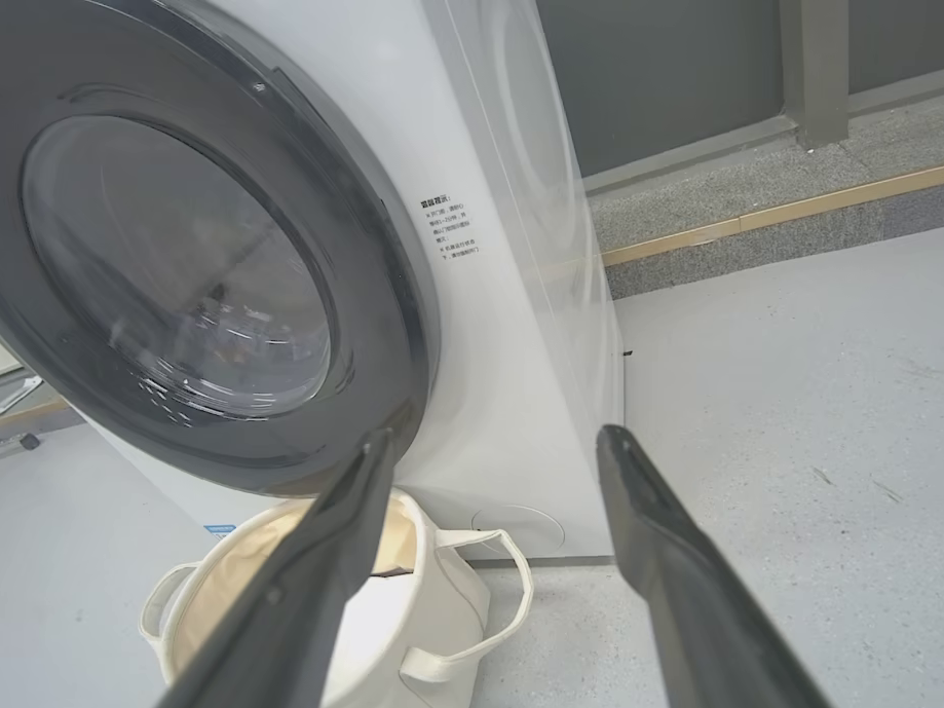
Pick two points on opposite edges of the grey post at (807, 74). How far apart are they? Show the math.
Physical size ~ 11.8 cm
Endpoints: (783, 74), (847, 74)
Size in the image = 847 - 783 = 64 px
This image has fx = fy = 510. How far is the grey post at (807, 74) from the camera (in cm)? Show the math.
Distance = focal length * physical size / size in the image = 510 * 11.8 / 64 = 94.0 cm
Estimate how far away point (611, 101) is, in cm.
114.6
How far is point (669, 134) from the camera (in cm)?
117.1
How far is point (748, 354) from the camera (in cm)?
83.4
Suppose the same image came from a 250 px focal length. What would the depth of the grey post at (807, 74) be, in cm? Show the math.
Distance = focal length * physical size / size in the image = 250 * 11.8 / 64 = 46.1 cm
